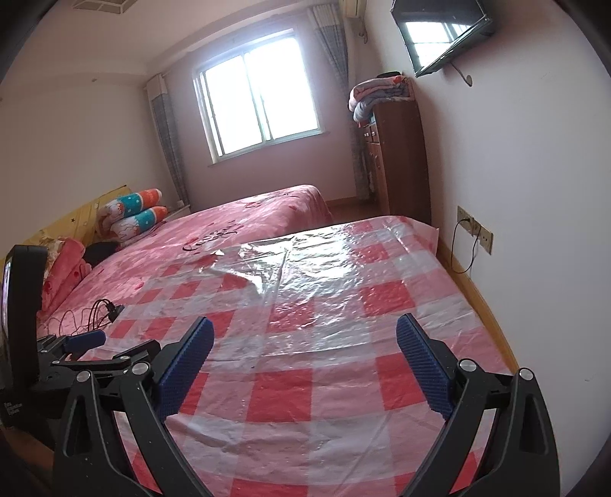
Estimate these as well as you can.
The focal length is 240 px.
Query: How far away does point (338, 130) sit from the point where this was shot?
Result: The camera is 91.2 in from point (338, 130).
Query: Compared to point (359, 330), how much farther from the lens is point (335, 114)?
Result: Around 79.3 in, I think.
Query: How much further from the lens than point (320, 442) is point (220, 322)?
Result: 6.4 in farther.
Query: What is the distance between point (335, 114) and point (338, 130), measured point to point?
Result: It's about 7.5 in.
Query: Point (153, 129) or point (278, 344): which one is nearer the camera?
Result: Closer: point (278, 344)
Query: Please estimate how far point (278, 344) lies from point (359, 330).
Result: 3.3 in
